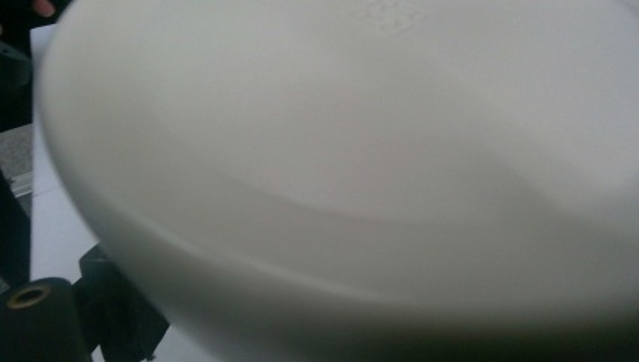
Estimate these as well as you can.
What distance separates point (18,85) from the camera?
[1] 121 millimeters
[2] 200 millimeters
[2]
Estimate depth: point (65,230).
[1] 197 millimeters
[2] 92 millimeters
[1]
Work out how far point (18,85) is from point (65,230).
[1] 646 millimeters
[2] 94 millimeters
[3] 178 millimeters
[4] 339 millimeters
[2]
